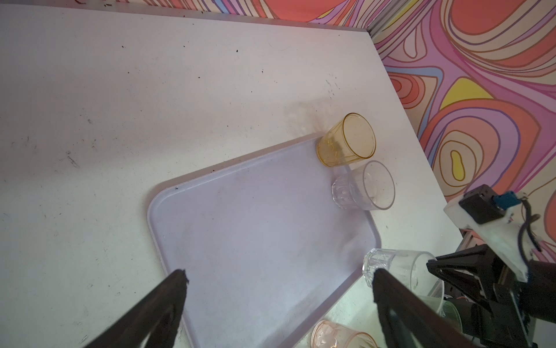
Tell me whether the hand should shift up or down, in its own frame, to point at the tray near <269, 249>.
Down.
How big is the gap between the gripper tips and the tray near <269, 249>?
About 0.23 m.
